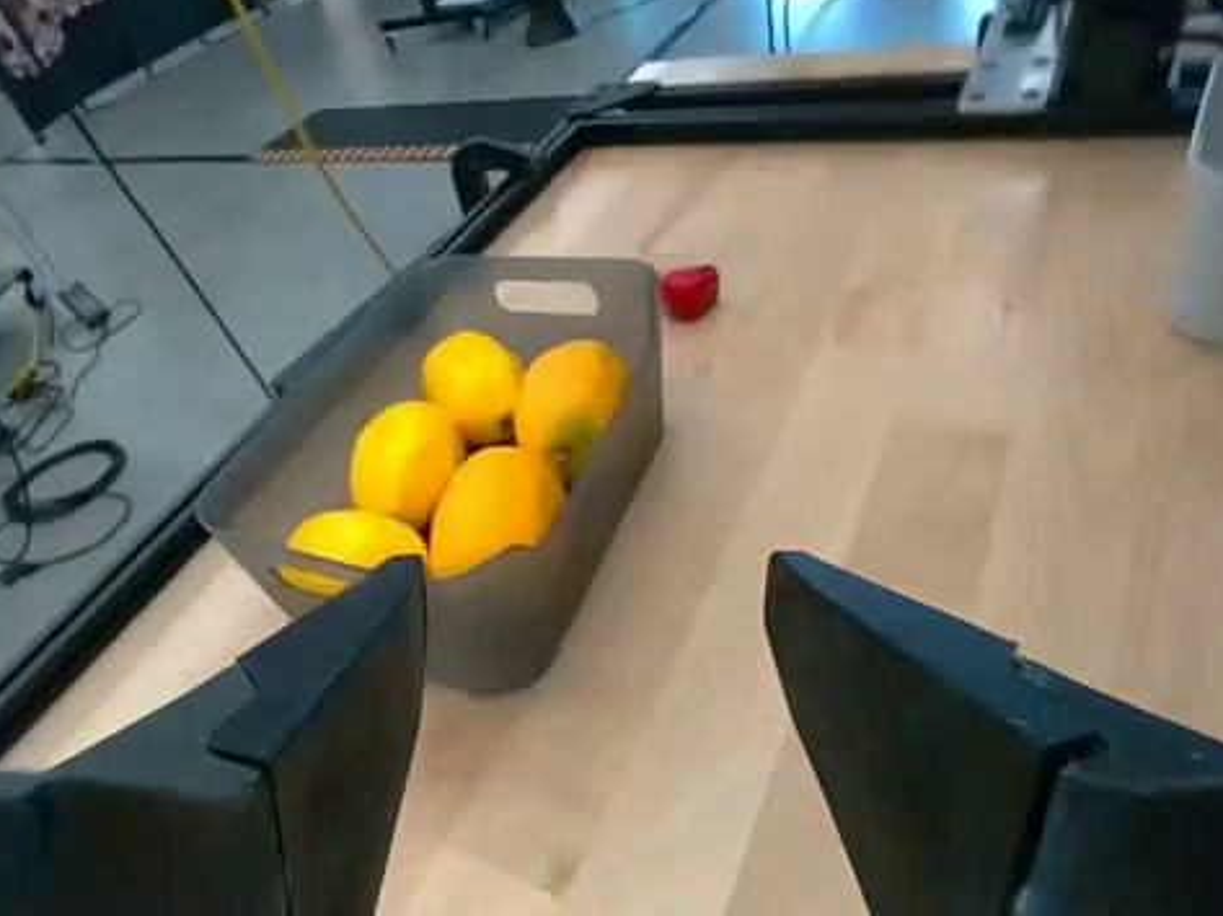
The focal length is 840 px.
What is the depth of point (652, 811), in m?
0.27
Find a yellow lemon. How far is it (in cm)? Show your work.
Location: (500, 503)
Endpoints: (432, 528), (557, 477)
Size in the image = √((557 - 432)² + (528 - 477)²) = 135 px
Real size ≈ 5.3 cm
Depth = focal length × real size / size in the image = 840 × 5.3 / 135 = 33.0 cm
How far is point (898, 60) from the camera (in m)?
0.64
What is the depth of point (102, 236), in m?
3.39
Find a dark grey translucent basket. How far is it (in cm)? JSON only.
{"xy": [505, 606], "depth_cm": 28.7}
